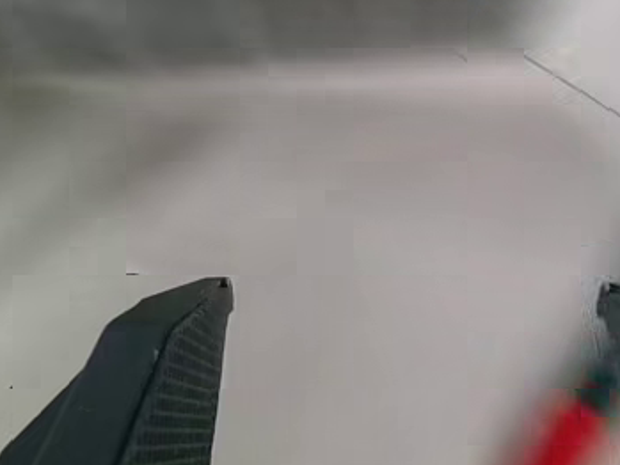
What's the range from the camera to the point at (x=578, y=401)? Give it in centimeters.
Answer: roughly 18.5 cm
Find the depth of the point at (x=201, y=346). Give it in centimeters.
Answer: roughly 8.6 cm
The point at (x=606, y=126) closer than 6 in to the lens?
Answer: no
